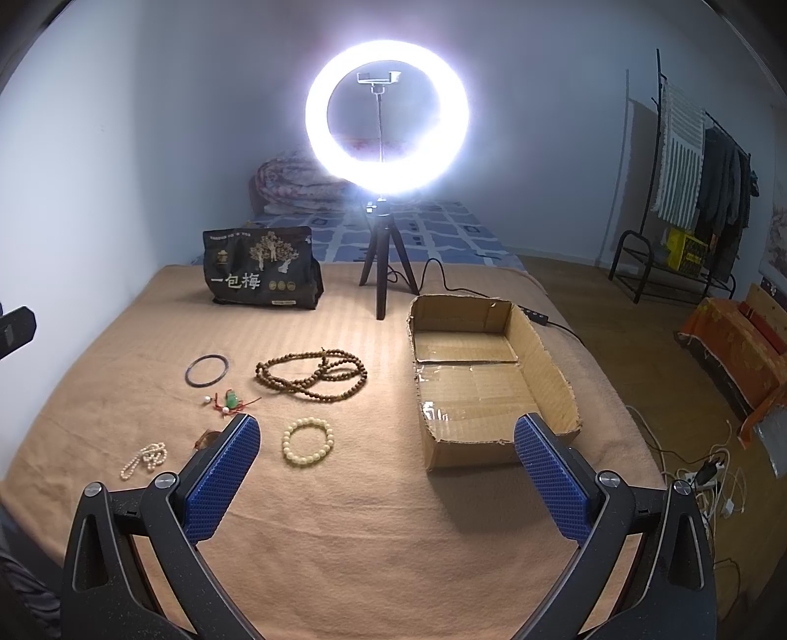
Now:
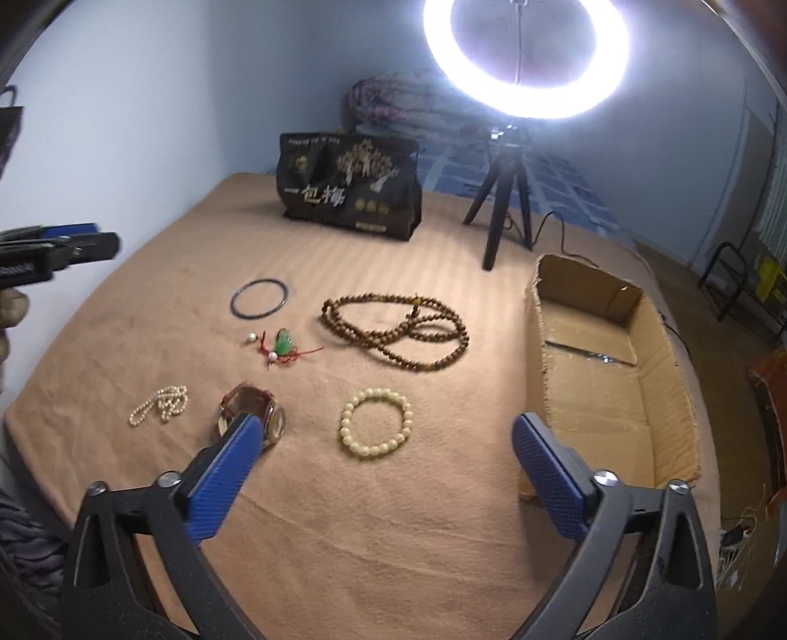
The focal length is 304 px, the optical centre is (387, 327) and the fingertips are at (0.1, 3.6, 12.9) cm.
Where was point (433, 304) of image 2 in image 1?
[338, 354]
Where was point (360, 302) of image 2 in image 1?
[283, 361]
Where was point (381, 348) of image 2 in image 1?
[303, 391]
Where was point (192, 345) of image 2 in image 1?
[159, 412]
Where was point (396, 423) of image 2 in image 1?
[322, 439]
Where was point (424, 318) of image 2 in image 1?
[332, 365]
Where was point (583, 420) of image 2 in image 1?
[469, 410]
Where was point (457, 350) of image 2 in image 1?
[359, 382]
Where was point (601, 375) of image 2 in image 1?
[484, 375]
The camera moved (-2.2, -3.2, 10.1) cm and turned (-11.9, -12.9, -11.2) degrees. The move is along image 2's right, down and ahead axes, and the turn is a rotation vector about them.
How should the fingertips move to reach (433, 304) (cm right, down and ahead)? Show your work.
Match in image 1: (338, 354)
Lens distortion: too large to triangulate
Estimated depth ~ 33.5 cm
Right of the camera = (x - centre x) * depth / focal length = (433 - 387) * 33.5 / 304 = 5.1 cm
Down from the camera = (y - centre y) * depth / focal length = (304 - 327) * 33.5 / 304 = -2.5 cm
From the fingertips = (right, down, depth) - fingertips = (5.1, -2.5, 33.5) - (0.1, 3.6, 12.9) = (5.0, -6.1, 20.6) cm
Would the fingertips close on that exact spot? no
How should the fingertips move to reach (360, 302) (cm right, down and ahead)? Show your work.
Match in image 1: (283, 361)
Lens distortion: too large to triangulate
Estimated depth ~ 33.5 cm
Right of the camera = (x - centre x) * depth / focal length = (360 - 387) * 33.5 / 304 = -3.0 cm
Down from the camera = (y - centre y) * depth / focal length = (302 - 327) * 33.5 / 304 = -2.8 cm
From the fingertips = (right, down, depth) - fingertips = (-3.0, -2.8, 33.5) - (0.1, 3.6, 12.9) = (-3.1, -6.4, 20.6) cm
Would the fingertips close on that exact spot? no
